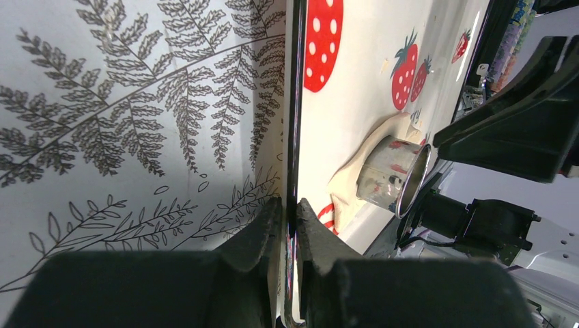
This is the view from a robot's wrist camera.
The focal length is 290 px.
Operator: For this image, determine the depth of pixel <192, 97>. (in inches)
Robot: Pixel <192, 97> appears at a camera distance of 3.7 in.
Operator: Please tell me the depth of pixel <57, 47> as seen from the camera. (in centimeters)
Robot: The depth of pixel <57, 47> is 6.3 cm.
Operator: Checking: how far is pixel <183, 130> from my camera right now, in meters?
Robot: The depth of pixel <183, 130> is 0.095 m.
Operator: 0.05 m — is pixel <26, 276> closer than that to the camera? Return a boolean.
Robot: False
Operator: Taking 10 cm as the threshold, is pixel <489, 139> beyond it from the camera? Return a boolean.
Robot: True
